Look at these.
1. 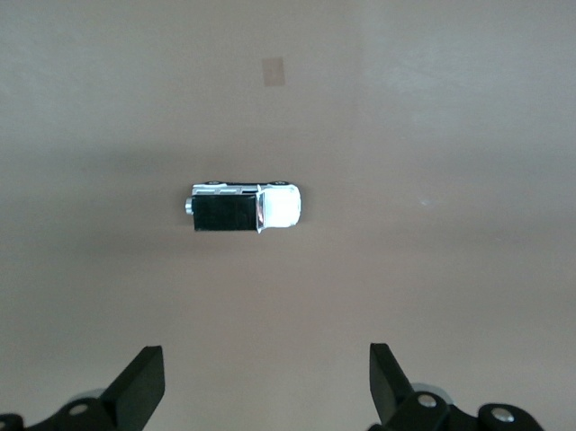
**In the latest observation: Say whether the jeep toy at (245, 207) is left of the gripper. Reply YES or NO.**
YES

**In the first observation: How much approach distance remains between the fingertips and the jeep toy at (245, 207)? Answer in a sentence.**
Along the gripper's pointing direction, the jeep toy at (245, 207) lies ahead of the fingertips by 23.1 centimeters.

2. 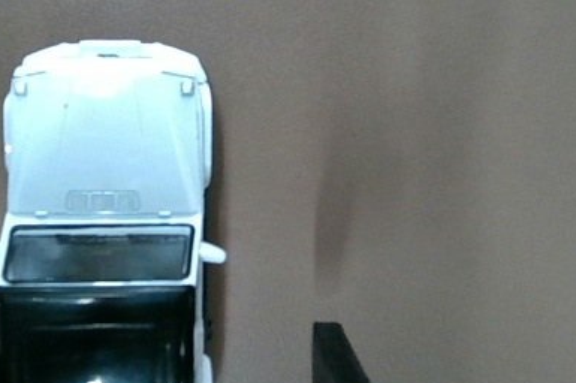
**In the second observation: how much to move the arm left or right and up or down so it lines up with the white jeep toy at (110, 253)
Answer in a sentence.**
The lateral and vertical move bringing the gripper in line with the white jeep toy at (110, 253) is 1.1 centimeters to the left and 3.7 centimeters up.

